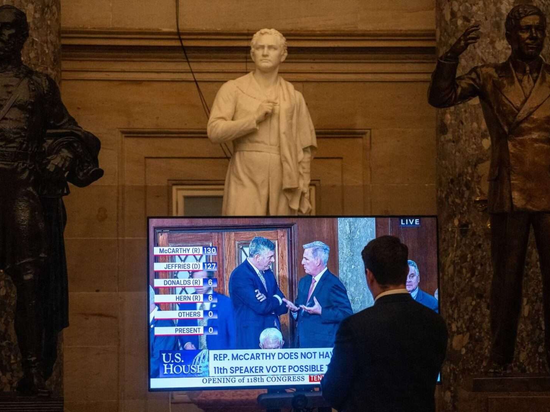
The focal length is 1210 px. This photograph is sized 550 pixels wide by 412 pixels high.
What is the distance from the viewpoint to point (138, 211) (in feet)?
32.9

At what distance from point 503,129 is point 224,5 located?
416 cm

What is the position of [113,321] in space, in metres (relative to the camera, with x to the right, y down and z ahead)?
(-1.32, 0.95, 9.93)

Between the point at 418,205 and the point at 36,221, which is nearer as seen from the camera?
the point at 36,221

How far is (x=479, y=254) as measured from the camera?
894 cm

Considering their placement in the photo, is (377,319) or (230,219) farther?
(230,219)

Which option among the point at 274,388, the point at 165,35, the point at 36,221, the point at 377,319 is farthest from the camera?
the point at 165,35

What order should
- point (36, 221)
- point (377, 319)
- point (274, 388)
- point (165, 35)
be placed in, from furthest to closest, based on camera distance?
point (165, 35) > point (274, 388) > point (36, 221) > point (377, 319)

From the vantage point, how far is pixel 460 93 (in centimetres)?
677

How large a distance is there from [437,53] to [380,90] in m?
0.72

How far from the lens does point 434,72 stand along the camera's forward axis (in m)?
6.72

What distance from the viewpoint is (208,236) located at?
8014mm

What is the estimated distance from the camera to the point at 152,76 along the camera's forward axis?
398 inches

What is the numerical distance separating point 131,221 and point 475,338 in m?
3.03

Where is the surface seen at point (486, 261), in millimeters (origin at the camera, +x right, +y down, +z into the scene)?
(1563, 410, 8943)

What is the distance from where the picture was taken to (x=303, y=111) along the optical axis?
8727 mm

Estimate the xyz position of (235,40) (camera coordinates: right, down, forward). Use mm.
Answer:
(-326, -1377, 10069)

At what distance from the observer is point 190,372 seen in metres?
7.90

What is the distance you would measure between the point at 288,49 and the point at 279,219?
2.56 metres

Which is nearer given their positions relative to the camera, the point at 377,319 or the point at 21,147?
the point at 377,319

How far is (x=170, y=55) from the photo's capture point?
10.1m

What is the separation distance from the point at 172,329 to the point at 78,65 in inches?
121

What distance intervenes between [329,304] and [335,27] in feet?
10.3
